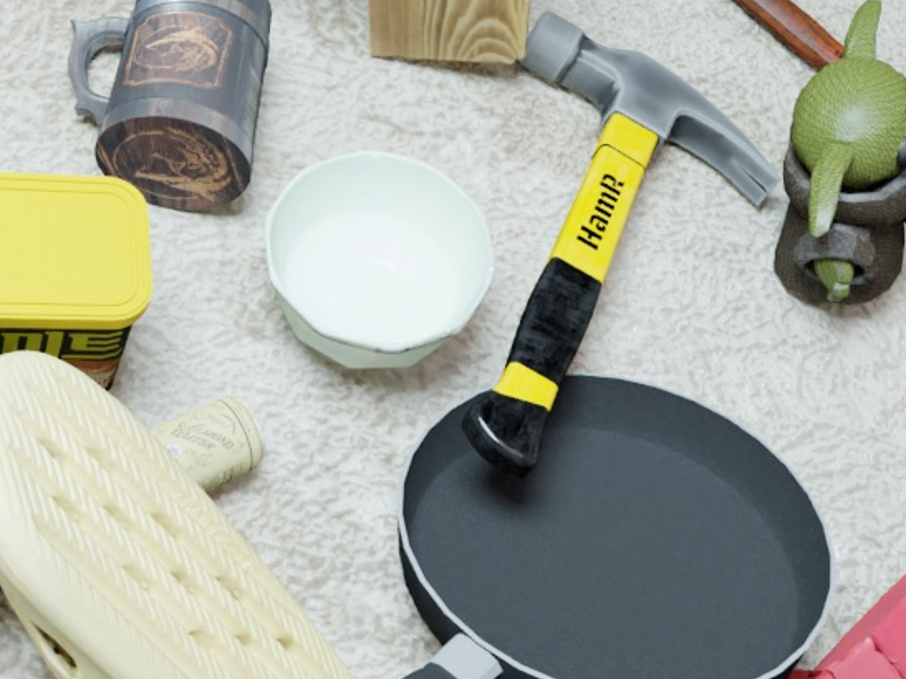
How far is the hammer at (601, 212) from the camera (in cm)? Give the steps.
Edges: (740, 129), (469, 442)
True size across the line of sight ~ 22.3 cm
Size in pixels = sqrt((740 - 469)**2 + (442 - 129)**2) = 414 px
Focal length ~ 1520 px
Depth = focal length * true size / size in pixels = 1520 * 22.3 / 414 = 81.9 cm
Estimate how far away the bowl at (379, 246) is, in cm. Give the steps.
Edges: (266, 256), (493, 256)
True size across the line of sight ~ 11.7 cm
Size in pixels = 493 - 266 = 227 px
Depth = focal length * true size / size in pixels = 1520 * 11.7 / 227 = 78.3 cm
